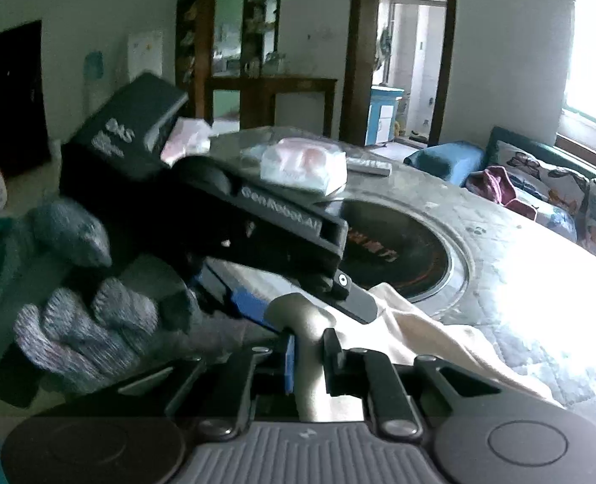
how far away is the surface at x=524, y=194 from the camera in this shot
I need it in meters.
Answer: About 1.305 m.
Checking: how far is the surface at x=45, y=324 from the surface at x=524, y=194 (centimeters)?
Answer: About 178.5 cm apart.
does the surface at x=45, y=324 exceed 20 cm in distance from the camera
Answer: No.
